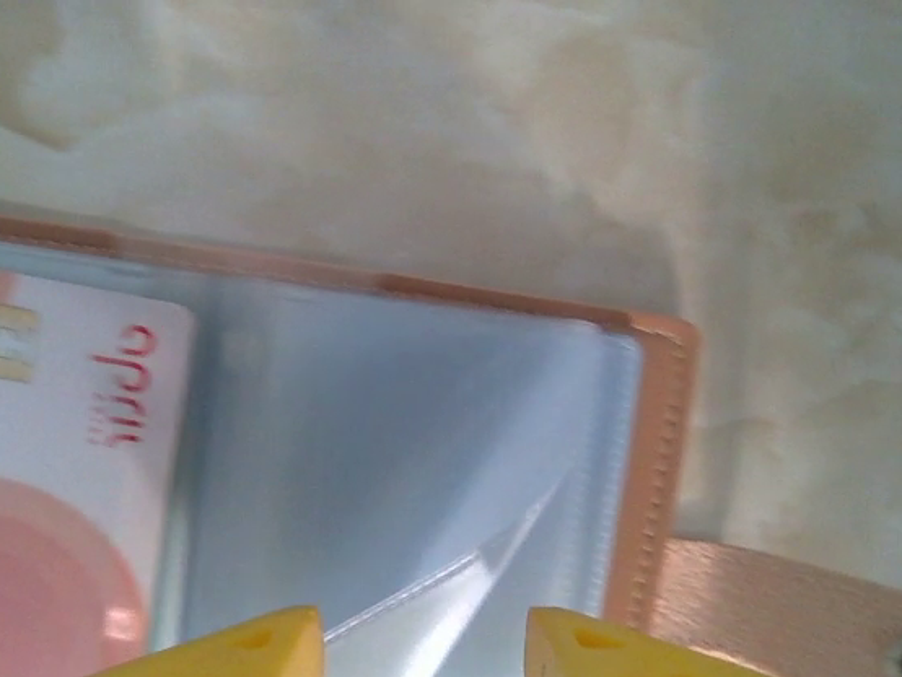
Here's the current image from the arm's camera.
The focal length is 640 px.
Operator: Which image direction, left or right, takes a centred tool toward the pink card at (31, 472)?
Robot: left
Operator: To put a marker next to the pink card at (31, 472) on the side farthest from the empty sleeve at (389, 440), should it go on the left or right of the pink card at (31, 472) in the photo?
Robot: left
